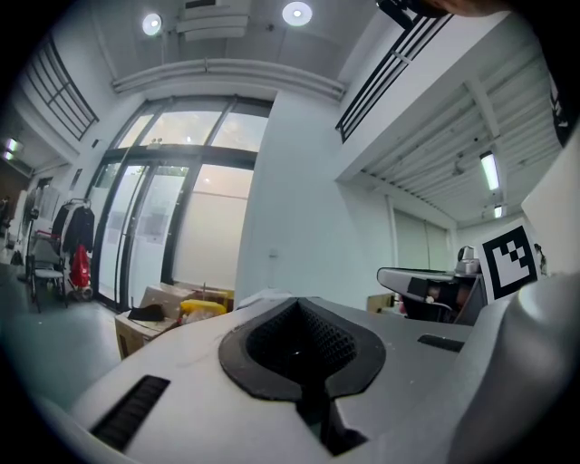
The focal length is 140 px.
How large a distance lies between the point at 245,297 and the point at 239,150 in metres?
2.08

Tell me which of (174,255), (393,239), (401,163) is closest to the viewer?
(174,255)

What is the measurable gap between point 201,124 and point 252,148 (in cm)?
120.5

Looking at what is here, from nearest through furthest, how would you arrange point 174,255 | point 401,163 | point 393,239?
point 174,255, point 401,163, point 393,239

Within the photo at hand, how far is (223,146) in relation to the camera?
77.51 inches

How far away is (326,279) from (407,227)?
8.077ft

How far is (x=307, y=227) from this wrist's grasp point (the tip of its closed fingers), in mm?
1580

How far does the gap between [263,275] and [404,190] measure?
318.2 cm

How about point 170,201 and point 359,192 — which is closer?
point 170,201

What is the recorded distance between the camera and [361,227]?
6.310 ft

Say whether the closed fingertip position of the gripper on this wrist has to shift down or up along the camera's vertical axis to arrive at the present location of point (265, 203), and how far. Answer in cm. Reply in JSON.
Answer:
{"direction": "up", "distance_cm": 36.1}

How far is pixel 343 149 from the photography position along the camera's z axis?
71.59 inches

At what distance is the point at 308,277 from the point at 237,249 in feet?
3.15

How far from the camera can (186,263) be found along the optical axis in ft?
4.90

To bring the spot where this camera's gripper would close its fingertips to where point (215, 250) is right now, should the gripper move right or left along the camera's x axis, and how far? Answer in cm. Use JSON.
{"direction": "left", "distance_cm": 100.5}

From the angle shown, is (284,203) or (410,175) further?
(410,175)

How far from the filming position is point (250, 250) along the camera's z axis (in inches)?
56.74

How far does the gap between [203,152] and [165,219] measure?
3.792ft

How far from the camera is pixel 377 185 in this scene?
2130mm

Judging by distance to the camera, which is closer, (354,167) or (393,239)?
(354,167)

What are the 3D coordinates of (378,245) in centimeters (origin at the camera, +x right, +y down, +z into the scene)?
(135.9, 25.1, 196.0)

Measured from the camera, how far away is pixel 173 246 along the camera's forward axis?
1452 millimetres

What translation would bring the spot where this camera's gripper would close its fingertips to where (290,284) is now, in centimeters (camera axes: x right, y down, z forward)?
(-2.9, 56.5, 137.2)

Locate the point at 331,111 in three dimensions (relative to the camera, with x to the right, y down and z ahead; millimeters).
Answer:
(855, -2591, 2421)

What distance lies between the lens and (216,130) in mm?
1945

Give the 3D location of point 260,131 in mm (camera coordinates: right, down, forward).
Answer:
(-597, -1835, 2232)

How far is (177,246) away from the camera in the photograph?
1496 millimetres
